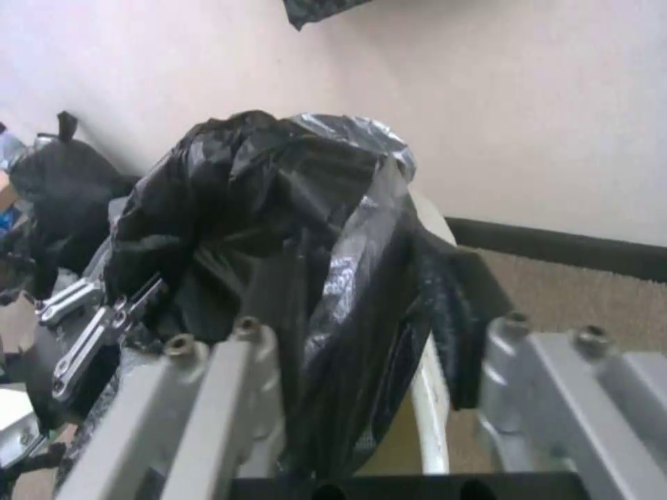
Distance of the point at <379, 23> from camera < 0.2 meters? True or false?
false
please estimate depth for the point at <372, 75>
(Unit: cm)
around 51.8 centimeters
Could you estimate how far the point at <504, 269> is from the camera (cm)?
around 63.6 centimeters
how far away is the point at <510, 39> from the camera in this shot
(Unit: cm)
around 40.4 centimeters
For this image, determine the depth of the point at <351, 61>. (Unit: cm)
around 51.6 centimeters
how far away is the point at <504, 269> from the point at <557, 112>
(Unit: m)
around 0.258 meters
